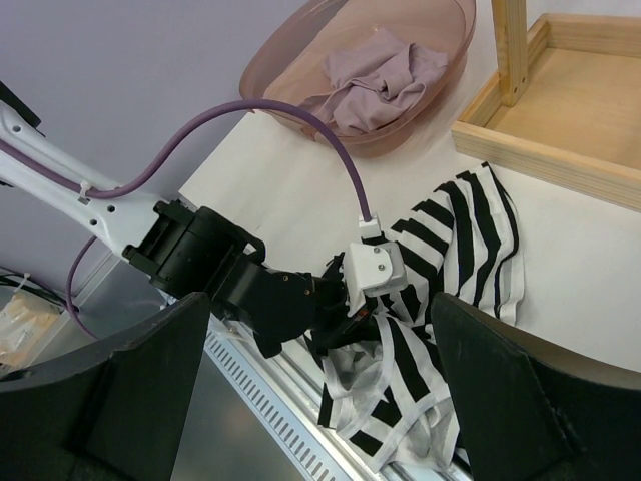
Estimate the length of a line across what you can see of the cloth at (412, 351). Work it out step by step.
Real span ≈ 38.8 cm
Edges: (363, 459), (494, 177)
Apparent span = sqrt((494 - 363)^2 + (459 - 177)^2) = 311 px
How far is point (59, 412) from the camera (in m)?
0.06
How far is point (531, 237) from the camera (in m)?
0.48
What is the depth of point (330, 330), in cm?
39.9
